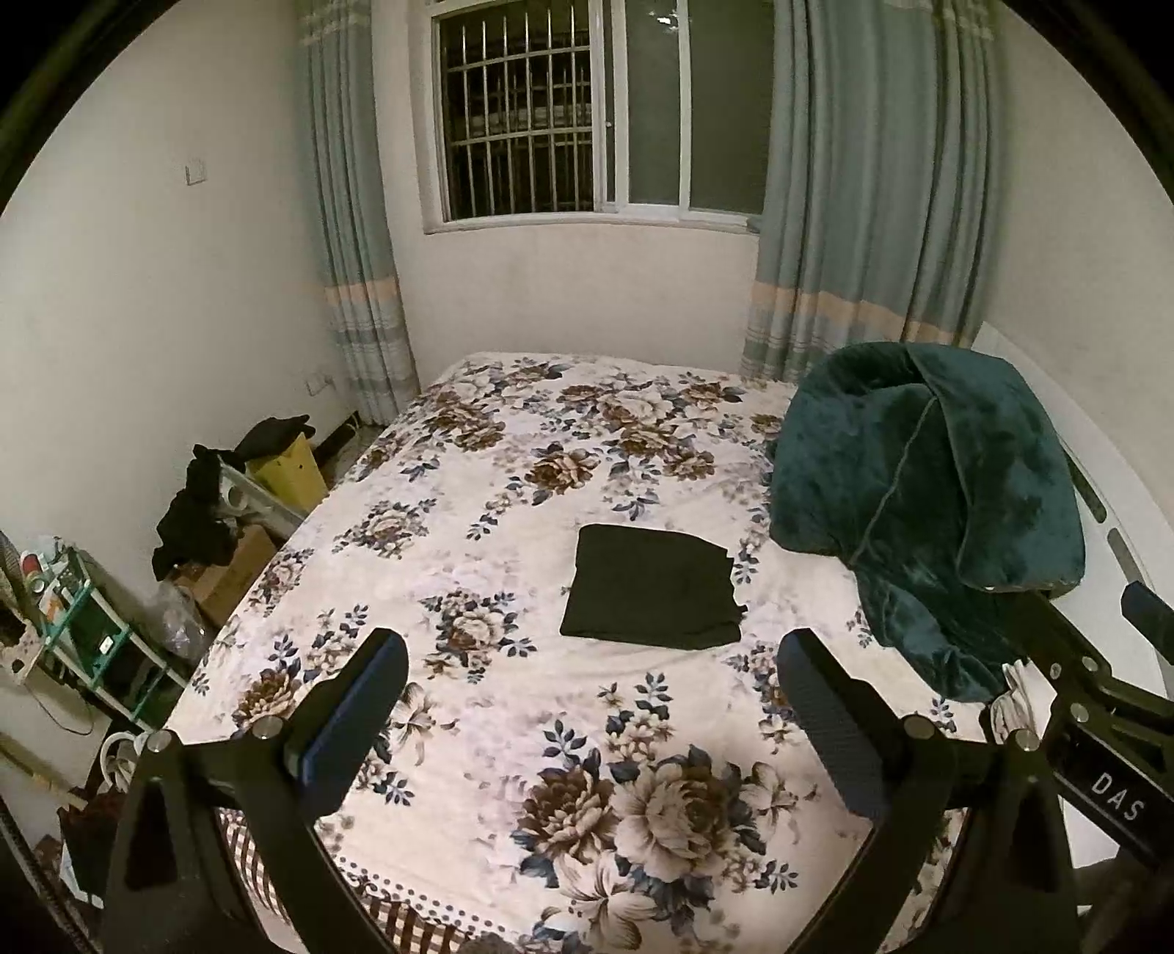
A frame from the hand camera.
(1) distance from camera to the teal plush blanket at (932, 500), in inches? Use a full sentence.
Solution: The z-distance from the camera to the teal plush blanket at (932, 500) is 31 inches.
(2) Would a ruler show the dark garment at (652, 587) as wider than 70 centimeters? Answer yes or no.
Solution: No.
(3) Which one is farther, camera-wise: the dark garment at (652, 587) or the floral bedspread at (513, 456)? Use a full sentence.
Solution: Between the floral bedspread at (513, 456) and the dark garment at (652, 587), the one that lies farther from the camera is the floral bedspread.
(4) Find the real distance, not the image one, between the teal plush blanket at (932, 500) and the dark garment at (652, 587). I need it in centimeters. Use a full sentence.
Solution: The 3D distance between the teal plush blanket at (932, 500) and the dark garment at (652, 587) comes to 66 centimeters.
